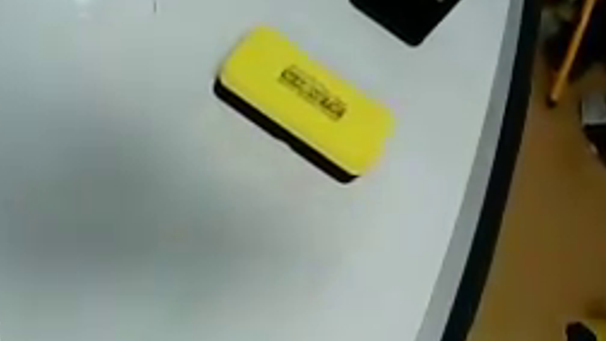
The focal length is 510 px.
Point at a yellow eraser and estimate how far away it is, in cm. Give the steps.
Position in the image: (272, 80)
Opposite edges: (231, 52), (379, 156)
Size in the image = √((379 − 231)² + (156 − 52)²) = 181 px
Real size ≈ 11.1 cm
Depth = focal length × real size ÷ size in the image = 510 × 11.1 ÷ 181 = 31.3 cm
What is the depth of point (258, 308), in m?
0.260
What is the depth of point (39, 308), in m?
0.220
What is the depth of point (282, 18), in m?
0.373
